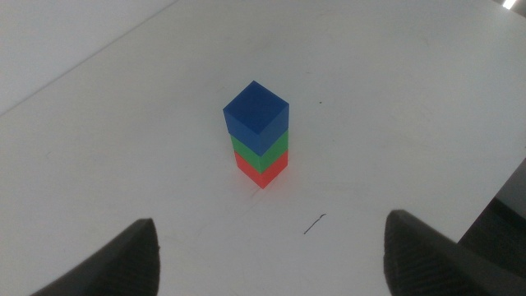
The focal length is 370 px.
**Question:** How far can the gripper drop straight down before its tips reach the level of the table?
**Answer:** about 13.5 inches

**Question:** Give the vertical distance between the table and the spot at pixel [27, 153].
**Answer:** about 0.0 inches

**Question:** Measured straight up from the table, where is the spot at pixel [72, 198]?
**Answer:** about 0.0 inches

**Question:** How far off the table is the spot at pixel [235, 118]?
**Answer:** about 6.0 inches

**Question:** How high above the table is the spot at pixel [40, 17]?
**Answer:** about 5.0 inches

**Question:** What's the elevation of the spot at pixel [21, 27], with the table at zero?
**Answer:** about 5.0 inches

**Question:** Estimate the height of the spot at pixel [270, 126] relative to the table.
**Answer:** about 5.7 inches

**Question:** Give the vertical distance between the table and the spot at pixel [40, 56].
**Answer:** about 2.9 inches

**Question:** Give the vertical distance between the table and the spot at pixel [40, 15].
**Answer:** about 5.1 inches

